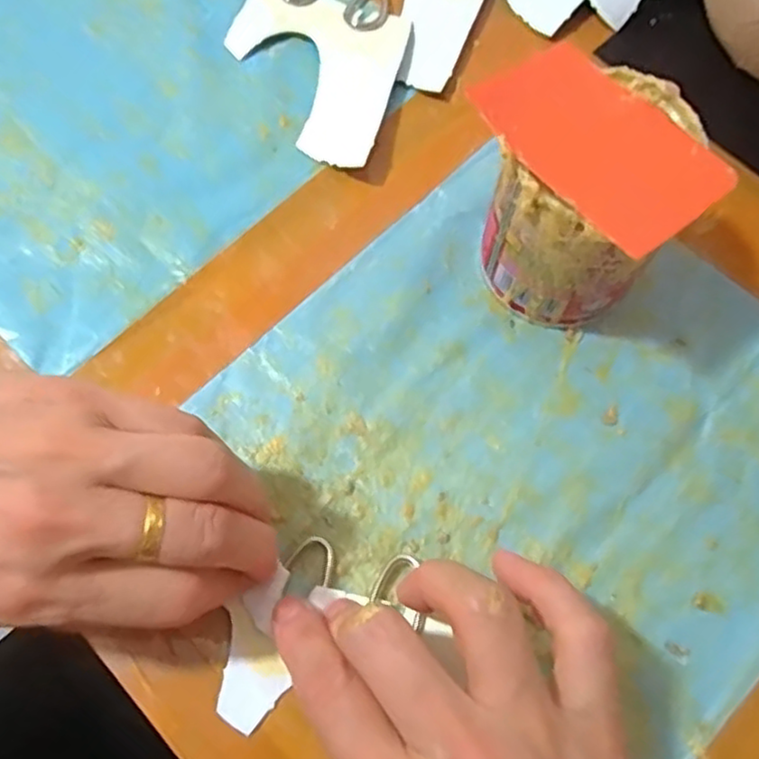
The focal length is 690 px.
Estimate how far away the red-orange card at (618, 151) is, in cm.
23.0
